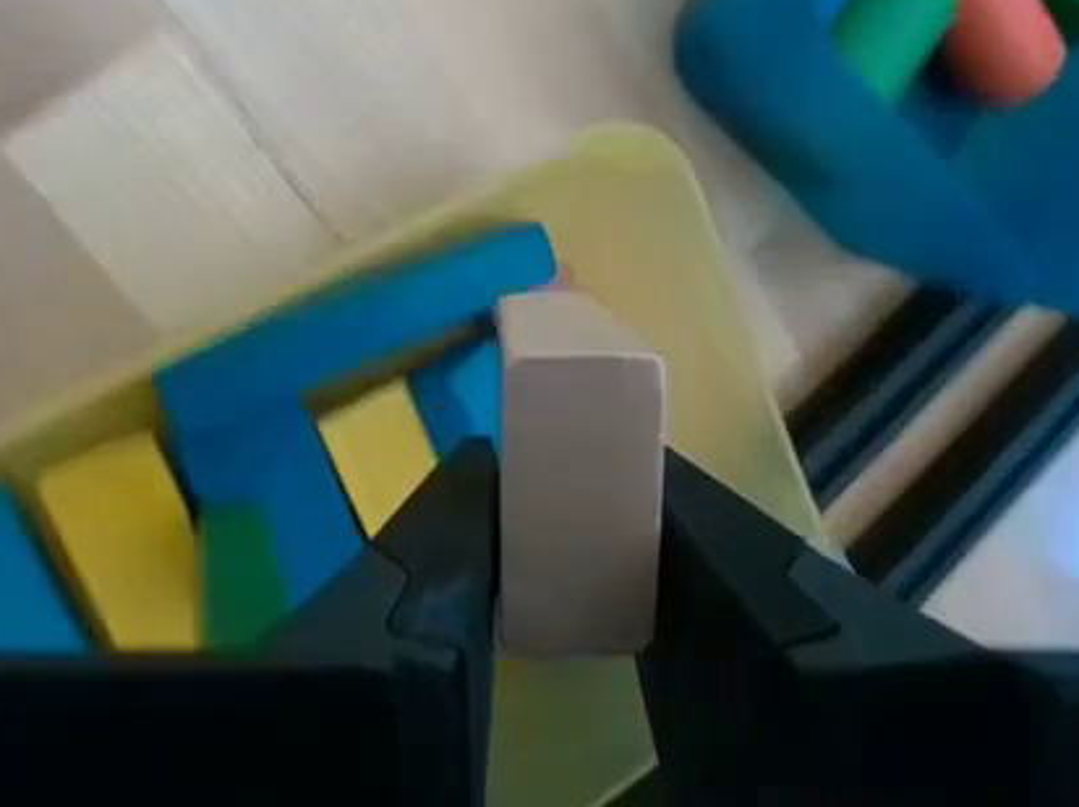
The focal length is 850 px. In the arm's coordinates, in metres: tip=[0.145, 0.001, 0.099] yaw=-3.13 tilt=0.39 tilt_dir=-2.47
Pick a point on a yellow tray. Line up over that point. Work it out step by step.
Yellow tray: pixel (680, 233)
Going straight down, the gripper lands at: (401, 361)
Gap right in the image ≈ 0.049 m
Gap up in the image ≈ 0.030 m
Image right, in the arm's axes = (cos(yaw), sin(yaw)) = (cos(-3.13), sin(-3.13)) = (-1.000, -0.012)
Image up, in the arm's axes = (-sin(yaw), cos(yaw)) = (0.012, -1.000)
Move = gap right × image right + gap up × image up = 0.049 × (-1.000, -0.012) + 0.030 × (0.012, -1.000) = (-0.049, -0.031) m
Goal = tip + move = (0.145, 0.001) + (-0.049, -0.031) = (0.096, -0.030) m
Distance to move = √((-0.049)² + (-0.031)²) = 0.058 m
Lined up already (within 0.02 m)? 0.058 ≥ 0.02, so no
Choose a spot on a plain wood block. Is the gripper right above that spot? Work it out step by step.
Plain wood block: pixel (581, 481)
Going straight down, the gripper lands at: (401, 361)
Gap right in the image ≈ -0.010 m, ignoring height (the point only appears right of the landing spot because of the viewpoint)
Gap up in the image ≈ 0.008 m, ignoring height (the point only appears below the landing spot because of the viewpoint)
Image right, in the arm's axes = (cos(yaw), sin(yaw)) = (cos(-3.13), sin(-3.13)) = (-1.000, -0.012)
Image up, in the arm's axes = (-sin(yaw), cos(yaw)) = (0.012, -1.000)
Move = gap right × image right + gap up × image up = -0.010 × (-1.000, -0.012) + 0.008 × (0.012, -1.000) = (0.010, -0.008) m
Goal = tip + move = (0.145, 0.001) + (0.010, -0.008) = (0.155, -0.007) m
Distance to move = √(0.010² + (-0.008)²) = 0.013 m
Lined up (within 0.02 m)? 0.013 < 0.02, so yes
